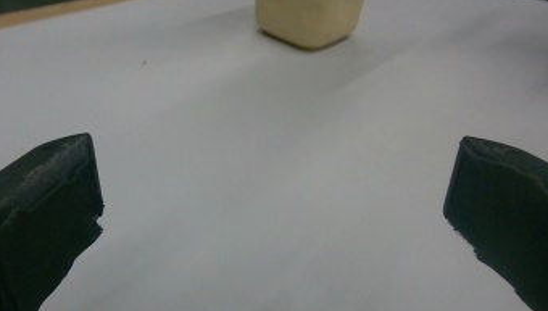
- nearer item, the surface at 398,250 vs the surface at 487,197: surface at 487,197
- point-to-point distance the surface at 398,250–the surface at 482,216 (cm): 10
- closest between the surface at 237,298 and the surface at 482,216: surface at 482,216
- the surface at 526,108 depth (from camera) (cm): 28
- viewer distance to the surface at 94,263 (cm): 14
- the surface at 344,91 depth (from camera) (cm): 28
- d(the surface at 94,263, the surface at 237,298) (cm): 6
